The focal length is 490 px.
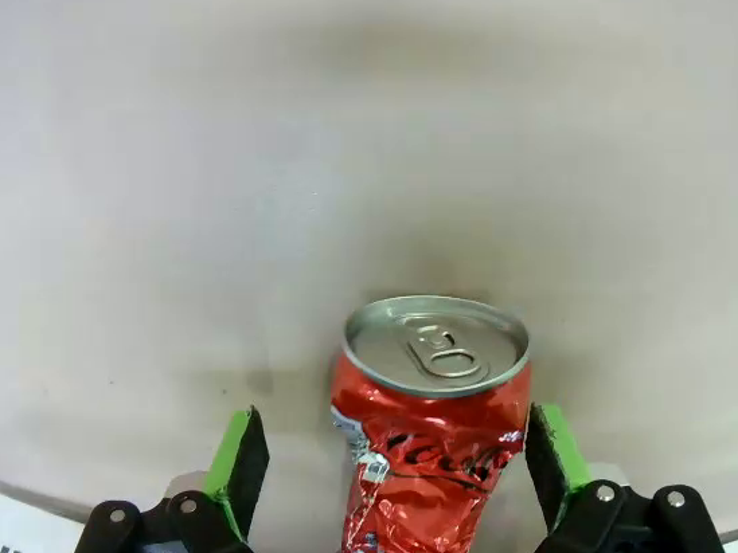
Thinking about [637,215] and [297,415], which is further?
[297,415]

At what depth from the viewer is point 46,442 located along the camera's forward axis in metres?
0.17

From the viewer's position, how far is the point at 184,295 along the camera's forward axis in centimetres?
15.4

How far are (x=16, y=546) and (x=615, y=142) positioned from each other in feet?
1.00

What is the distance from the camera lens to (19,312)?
0.16m

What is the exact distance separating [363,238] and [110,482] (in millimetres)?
154

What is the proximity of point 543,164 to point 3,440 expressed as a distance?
25.8cm

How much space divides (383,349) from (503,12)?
106 millimetres

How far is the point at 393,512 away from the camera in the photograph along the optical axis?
138 millimetres

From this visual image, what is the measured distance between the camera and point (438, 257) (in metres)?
0.15

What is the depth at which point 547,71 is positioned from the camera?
13.2 centimetres

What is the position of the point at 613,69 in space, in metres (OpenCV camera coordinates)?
(0.077, -0.067, 0.131)

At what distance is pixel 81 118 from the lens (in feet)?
0.45

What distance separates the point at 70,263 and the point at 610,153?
187 mm

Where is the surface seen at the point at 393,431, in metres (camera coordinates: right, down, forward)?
(0.006, 0.041, 0.125)

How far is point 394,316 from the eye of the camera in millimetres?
142

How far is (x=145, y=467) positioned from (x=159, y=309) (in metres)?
0.07

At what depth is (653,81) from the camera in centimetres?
13.1

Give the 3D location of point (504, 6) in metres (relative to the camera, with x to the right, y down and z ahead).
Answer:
(0.040, -0.082, 0.127)

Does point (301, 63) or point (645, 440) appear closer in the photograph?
point (301, 63)

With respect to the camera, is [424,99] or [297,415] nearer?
[424,99]
